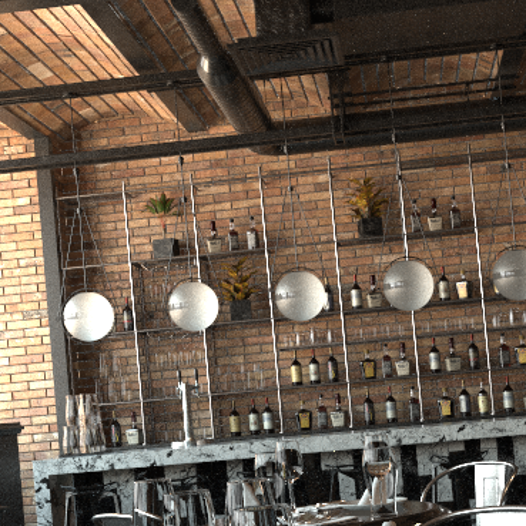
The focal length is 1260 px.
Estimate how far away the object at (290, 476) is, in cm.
422.9
